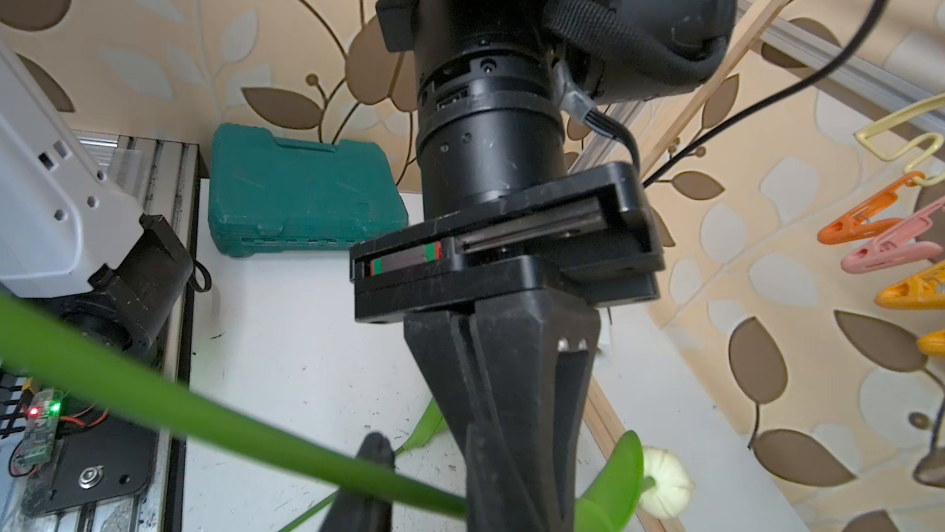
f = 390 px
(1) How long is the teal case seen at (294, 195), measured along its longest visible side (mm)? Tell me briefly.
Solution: That's around 245 millimeters.
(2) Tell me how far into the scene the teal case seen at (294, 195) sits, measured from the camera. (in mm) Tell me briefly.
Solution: 499 millimeters or so.
